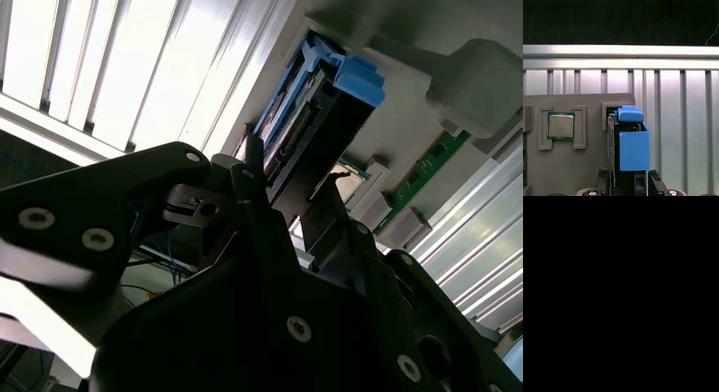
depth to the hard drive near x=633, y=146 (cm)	13.1
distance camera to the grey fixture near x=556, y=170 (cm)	27.3
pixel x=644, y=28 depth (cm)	109.2
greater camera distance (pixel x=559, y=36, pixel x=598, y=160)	pixel x=559, y=36
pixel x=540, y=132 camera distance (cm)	26.4
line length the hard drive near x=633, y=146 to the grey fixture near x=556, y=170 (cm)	18.6
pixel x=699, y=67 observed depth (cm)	29.9
